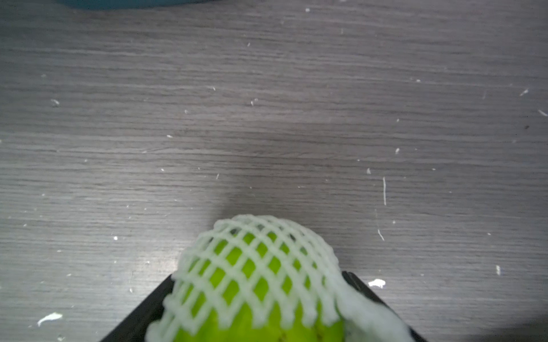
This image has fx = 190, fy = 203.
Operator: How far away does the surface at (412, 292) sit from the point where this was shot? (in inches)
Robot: 4.8 inches.
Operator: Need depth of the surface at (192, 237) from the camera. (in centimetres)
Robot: 11.8 centimetres.
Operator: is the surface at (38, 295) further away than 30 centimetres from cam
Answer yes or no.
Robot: No.
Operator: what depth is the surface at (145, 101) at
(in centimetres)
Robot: 11.3 centimetres.
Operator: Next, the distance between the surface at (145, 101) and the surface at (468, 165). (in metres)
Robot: 0.197 metres.
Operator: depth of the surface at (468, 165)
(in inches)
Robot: 4.6 inches.
